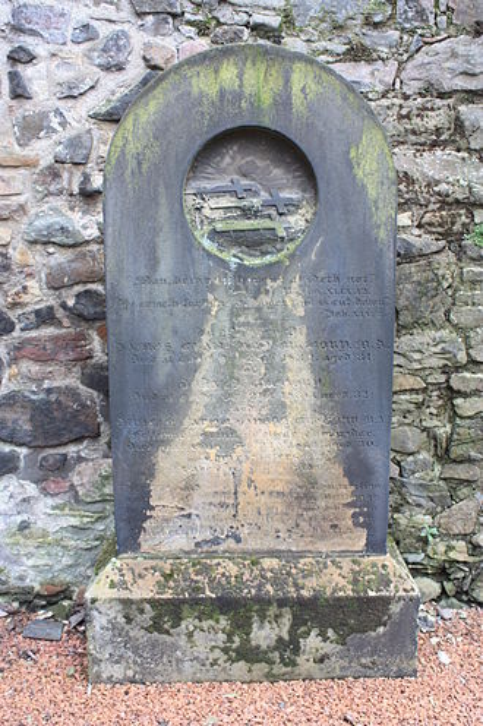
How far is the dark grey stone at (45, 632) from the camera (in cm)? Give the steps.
Edge pixels: (23, 628), (62, 632)
Physical span ≈ 18.1 cm
Apparent span = sqrt((62 - 23)^2 + (632 - 628)^2) = 39 px
Focal length ≈ 600 px
Distance from the camera = focal length * physical span / apparent span = 600 * 18.1 / 39 = 278.5 cm
